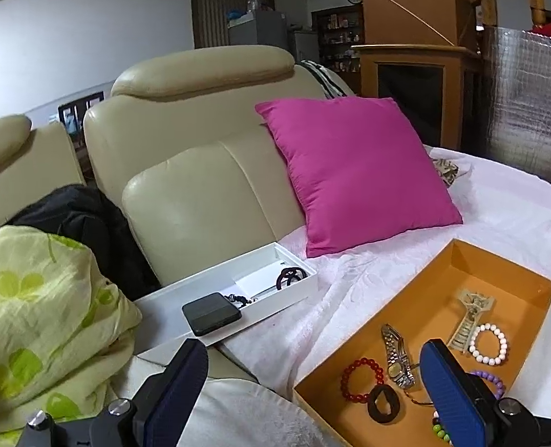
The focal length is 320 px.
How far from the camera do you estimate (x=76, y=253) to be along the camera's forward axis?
1.118 ft

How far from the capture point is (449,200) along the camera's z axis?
66.9cm

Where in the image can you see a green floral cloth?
(5, 317)

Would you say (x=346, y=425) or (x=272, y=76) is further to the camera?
(x=272, y=76)

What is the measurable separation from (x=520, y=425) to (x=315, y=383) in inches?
12.66

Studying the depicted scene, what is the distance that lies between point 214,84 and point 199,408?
0.700 meters

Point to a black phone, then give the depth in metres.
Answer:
(211, 313), 0.437 metres

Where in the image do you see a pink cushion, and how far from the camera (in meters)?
[363,169], 0.602 meters

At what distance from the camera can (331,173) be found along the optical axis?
59.8 cm

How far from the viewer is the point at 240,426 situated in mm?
320

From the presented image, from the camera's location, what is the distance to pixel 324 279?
54.3 centimetres

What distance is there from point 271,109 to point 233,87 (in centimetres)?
16.3

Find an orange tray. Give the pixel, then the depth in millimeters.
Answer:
(502, 266), 402 millimeters

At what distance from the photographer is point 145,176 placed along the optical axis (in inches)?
23.41

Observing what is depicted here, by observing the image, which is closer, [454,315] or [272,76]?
[454,315]

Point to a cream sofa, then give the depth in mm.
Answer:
(205,195), 609 mm

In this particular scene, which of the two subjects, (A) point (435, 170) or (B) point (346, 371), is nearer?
(B) point (346, 371)

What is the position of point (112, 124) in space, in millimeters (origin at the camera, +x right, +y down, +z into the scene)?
(-371, -232, 623)

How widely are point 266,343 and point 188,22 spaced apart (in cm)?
451.5

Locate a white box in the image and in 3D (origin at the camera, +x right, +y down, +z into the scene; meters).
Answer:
[256, 284], at (-0.035, 0.109, 0.557)

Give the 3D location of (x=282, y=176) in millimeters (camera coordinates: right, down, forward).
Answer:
(15, -103, 678)

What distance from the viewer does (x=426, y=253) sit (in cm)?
56.4

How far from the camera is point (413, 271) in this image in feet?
1.717
